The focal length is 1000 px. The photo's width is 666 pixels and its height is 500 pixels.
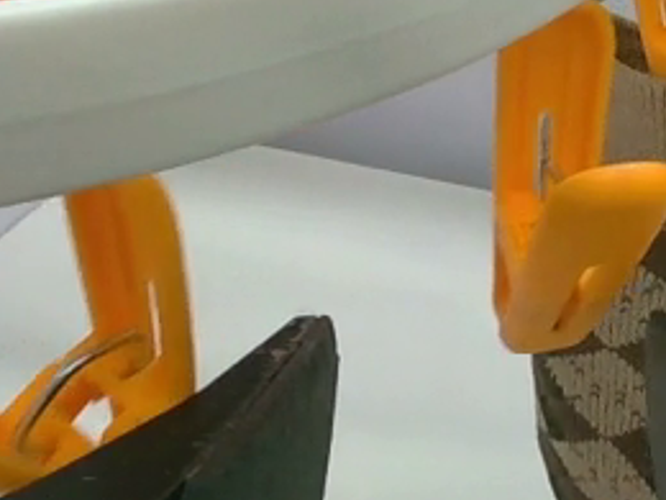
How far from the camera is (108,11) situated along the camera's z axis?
8.6 cm

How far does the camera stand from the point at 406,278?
0.627m

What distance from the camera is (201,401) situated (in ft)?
0.369

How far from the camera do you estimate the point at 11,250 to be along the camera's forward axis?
668 millimetres

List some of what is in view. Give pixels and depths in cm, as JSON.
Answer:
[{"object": "sock", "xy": [605, 488], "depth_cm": 22.5}]

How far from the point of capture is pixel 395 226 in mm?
671

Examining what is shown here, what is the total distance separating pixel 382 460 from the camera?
0.509 meters

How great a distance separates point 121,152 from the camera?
92mm

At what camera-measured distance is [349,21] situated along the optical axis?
0.317ft

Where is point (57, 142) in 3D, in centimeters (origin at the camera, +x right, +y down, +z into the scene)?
(-2.3, -0.9, 8.9)
